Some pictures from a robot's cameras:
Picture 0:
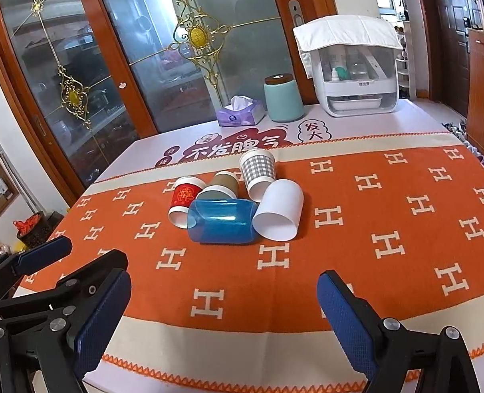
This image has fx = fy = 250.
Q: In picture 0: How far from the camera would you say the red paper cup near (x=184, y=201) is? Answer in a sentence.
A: The camera depth at the red paper cup near (x=184, y=201) is 17.1 inches.
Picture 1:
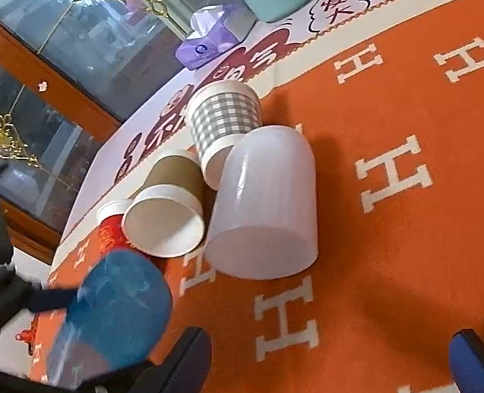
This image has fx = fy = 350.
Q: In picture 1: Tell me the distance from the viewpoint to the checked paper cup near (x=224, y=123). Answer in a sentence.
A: The estimated depth of the checked paper cup near (x=224, y=123) from the camera is 11.0 inches.
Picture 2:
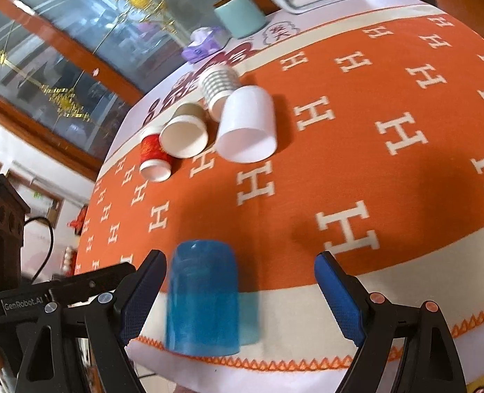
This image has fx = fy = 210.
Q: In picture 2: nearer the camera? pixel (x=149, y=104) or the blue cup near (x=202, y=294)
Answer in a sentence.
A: In the comparison between pixel (x=149, y=104) and the blue cup near (x=202, y=294), the closer to the camera is the blue cup near (x=202, y=294).
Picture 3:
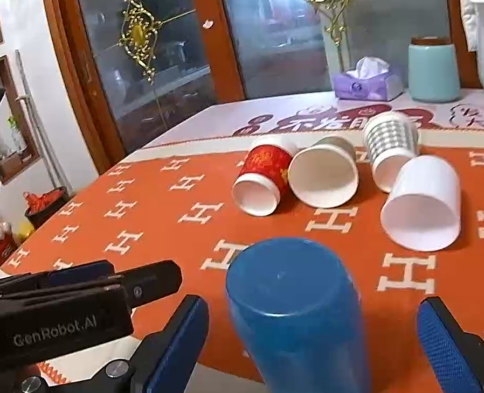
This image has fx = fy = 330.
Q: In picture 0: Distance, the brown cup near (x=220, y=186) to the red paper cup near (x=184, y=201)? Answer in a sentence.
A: The distance from the brown cup near (x=220, y=186) to the red paper cup near (x=184, y=201) is 2.8 inches.
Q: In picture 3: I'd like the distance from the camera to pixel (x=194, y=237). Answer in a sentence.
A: The distance between the camera and pixel (x=194, y=237) comes out to 15.3 inches.
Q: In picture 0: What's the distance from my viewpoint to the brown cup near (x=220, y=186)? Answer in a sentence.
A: In camera coordinates, the brown cup near (x=220, y=186) has a depth of 16.8 inches.
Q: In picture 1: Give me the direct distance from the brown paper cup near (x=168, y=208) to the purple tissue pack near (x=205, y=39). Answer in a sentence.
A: Taking depth into account, the brown paper cup near (x=168, y=208) and the purple tissue pack near (x=205, y=39) are 16.8 inches apart.
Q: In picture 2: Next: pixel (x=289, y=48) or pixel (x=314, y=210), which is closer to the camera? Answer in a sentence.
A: Between pixel (x=289, y=48) and pixel (x=314, y=210), the lens is nearest to pixel (x=314, y=210).
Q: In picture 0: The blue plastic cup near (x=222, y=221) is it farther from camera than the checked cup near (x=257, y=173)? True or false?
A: False
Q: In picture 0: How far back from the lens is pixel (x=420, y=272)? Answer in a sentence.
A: The photo places pixel (x=420, y=272) at a depth of 10.3 inches.
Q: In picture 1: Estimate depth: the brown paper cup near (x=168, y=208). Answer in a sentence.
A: The distance from the camera to the brown paper cup near (x=168, y=208) is 11.4 inches.
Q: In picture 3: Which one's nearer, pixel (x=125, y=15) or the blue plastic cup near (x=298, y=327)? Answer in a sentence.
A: Of pixel (x=125, y=15) and the blue plastic cup near (x=298, y=327), the one in front from the camera's view is the blue plastic cup near (x=298, y=327).
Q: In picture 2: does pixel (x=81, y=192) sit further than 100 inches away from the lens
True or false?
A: False
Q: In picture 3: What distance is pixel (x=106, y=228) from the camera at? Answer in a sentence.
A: Pixel (x=106, y=228) appears at a camera distance of 19.1 inches.
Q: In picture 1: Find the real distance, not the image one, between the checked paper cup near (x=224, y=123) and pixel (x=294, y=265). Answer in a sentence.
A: A straight line from the checked paper cup near (x=224, y=123) to pixel (x=294, y=265) would be 5.3 inches long.
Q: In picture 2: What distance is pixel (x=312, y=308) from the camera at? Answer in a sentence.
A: Looking through the camera, pixel (x=312, y=308) is about 6.1 inches away.
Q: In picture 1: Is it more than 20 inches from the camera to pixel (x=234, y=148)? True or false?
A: False
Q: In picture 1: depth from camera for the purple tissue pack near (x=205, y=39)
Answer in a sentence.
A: The camera depth at the purple tissue pack near (x=205, y=39) is 23.4 inches.
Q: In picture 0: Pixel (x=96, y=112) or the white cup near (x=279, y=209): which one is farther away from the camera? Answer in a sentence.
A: Seen from the camera, of pixel (x=96, y=112) and the white cup near (x=279, y=209) the further one is pixel (x=96, y=112).
